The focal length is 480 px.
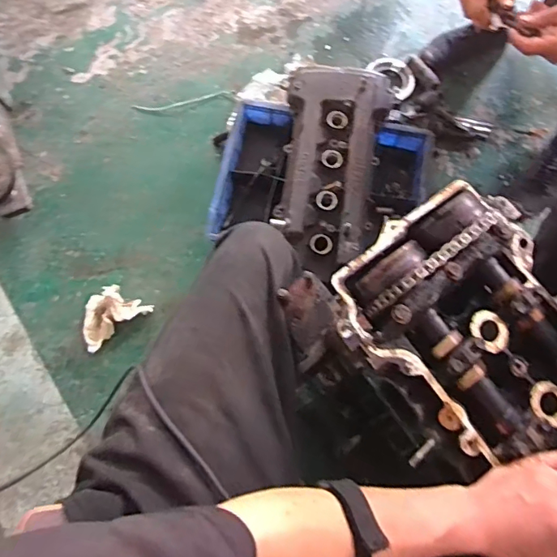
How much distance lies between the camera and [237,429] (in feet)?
1.58

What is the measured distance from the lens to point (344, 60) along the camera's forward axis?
1132mm

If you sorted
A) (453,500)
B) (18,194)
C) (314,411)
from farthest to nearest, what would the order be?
(18,194), (314,411), (453,500)

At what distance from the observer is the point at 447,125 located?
106.1 centimetres

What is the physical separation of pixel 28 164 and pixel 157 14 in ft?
1.63

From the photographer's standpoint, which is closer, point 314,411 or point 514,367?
point 514,367

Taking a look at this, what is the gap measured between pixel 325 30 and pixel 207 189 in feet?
1.73

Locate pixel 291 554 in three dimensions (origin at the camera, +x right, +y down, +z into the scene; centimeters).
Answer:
(1.2, 17.5, 34.7)

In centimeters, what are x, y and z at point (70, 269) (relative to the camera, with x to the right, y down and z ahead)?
(-43.9, -3.3, 108.8)

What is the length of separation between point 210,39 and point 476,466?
111.7 cm

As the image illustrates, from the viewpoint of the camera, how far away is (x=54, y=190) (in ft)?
3.70

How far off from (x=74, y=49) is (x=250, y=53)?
0.45m

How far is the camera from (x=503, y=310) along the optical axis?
49.7 centimetres

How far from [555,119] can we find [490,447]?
0.96 metres

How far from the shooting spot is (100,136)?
1139 mm

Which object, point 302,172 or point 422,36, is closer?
point 302,172

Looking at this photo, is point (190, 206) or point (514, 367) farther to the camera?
point (190, 206)

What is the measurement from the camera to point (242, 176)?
1029mm

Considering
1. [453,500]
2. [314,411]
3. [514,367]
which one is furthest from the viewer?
[314,411]

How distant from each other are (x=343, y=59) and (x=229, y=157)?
423mm

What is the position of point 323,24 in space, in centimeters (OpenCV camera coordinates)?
(12.2, -67.2, 116.1)

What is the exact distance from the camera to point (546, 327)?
0.49m

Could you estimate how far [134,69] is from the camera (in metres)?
1.17
